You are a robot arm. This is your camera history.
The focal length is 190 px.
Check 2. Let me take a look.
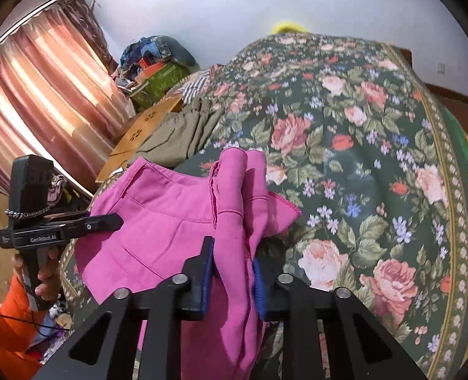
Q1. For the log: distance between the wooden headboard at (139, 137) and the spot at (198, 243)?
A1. 29.5 in

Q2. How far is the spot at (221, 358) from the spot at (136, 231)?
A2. 5.7 in

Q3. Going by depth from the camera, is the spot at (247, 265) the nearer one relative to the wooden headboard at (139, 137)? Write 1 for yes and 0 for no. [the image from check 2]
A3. 1

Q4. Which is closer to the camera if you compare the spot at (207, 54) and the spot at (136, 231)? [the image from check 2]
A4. the spot at (136, 231)

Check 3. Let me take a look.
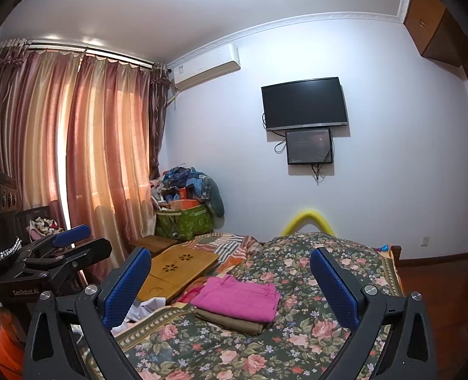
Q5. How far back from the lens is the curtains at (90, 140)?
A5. 53.6 in

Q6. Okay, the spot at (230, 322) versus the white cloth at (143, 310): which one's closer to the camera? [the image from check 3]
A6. the spot at (230, 322)

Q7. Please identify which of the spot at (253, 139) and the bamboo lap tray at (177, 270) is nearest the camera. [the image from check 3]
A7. the bamboo lap tray at (177, 270)

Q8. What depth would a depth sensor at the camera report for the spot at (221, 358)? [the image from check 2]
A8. 2.8 in

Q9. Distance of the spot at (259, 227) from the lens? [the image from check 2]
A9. 4.6 in

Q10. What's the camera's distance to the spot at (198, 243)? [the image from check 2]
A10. 5.8 in

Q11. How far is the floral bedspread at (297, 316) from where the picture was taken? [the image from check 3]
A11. 17.2 in

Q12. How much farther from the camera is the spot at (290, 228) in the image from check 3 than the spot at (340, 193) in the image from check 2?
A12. 59.7 in

